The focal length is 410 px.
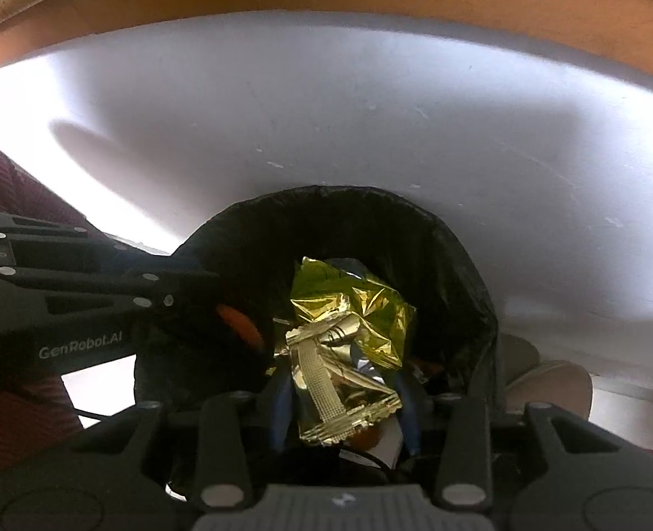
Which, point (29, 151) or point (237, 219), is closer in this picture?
point (237, 219)

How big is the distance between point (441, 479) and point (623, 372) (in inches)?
19.89

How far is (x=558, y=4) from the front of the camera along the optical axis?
0.305ft

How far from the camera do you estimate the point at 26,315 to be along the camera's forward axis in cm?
9.4

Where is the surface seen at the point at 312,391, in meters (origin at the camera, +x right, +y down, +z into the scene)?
(-0.005, 0.042, 0.133)

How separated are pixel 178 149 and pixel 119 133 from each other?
69mm

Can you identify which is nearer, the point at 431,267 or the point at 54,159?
the point at 431,267

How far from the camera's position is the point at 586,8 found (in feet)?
0.292

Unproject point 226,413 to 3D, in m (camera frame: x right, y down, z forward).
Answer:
(-0.022, 0.032, 0.085)

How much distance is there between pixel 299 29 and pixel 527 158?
0.133 metres

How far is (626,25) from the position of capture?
0.086 metres

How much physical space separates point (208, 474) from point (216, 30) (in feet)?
0.670

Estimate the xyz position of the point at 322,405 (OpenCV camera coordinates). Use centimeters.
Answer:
(-0.2, 4.5, 13.0)

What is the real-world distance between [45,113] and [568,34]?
1.491 ft

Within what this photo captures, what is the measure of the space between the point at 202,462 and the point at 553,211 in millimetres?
235

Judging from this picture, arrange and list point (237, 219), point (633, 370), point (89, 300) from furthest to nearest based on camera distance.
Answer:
point (633, 370) → point (237, 219) → point (89, 300)

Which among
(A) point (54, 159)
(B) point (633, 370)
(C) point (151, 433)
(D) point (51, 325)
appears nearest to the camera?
(C) point (151, 433)

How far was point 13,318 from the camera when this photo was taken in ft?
0.295

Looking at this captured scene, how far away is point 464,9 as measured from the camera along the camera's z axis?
11.2 cm

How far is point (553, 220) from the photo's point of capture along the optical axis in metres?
0.232

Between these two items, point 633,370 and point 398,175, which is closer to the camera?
point 398,175

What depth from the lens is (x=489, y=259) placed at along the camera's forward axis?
30.7 centimetres

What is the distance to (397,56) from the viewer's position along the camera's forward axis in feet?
0.553
